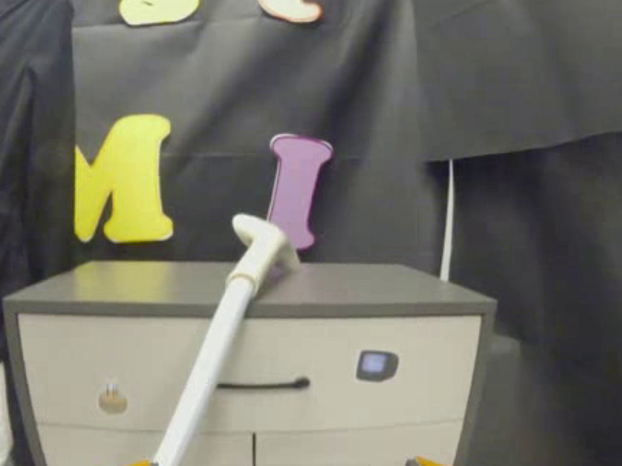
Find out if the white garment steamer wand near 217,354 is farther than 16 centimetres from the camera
Yes

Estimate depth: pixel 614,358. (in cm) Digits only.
62.2

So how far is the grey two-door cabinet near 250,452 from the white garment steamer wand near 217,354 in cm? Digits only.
17.6

